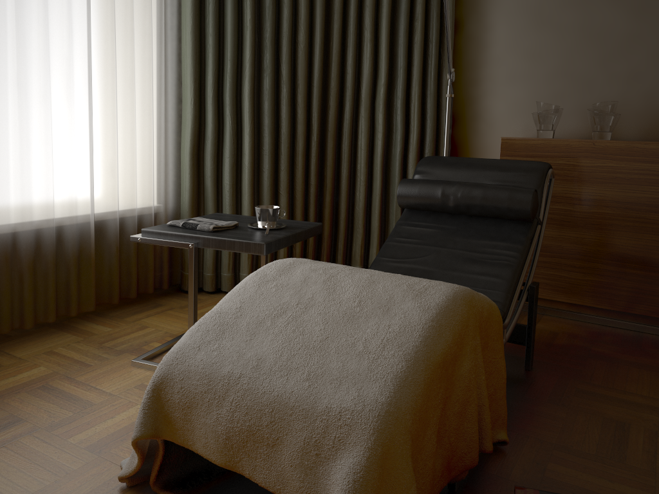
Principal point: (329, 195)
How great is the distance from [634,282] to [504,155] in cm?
86

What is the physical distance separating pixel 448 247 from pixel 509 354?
0.55 meters

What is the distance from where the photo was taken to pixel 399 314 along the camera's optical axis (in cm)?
133

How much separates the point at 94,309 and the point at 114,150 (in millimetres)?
745

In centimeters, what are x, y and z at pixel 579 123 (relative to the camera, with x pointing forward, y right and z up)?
(315, 139, 40)

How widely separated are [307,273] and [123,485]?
2.29 ft

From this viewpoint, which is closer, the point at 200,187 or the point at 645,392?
the point at 645,392

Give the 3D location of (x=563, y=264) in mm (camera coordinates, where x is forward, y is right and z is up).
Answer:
(2834, 1166, -343)

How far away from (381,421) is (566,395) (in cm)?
122

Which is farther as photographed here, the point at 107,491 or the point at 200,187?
the point at 200,187

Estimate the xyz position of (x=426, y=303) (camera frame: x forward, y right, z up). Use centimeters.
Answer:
(135, 23, -26)

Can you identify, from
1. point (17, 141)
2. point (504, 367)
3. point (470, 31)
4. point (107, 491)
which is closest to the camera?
point (107, 491)

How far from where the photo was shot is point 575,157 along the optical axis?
9.07 ft

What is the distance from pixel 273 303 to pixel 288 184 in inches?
66.7

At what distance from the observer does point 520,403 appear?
1.93 meters

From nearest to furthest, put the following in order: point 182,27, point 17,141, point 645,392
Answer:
1. point 645,392
2. point 17,141
3. point 182,27

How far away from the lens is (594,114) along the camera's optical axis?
2798mm

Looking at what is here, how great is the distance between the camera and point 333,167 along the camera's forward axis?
3.22m

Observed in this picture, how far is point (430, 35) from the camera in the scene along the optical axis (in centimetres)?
324

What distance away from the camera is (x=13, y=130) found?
2.28 meters

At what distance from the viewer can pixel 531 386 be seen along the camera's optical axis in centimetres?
206

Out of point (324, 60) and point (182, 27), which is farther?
point (324, 60)

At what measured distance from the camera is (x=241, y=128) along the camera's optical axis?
9.96 ft
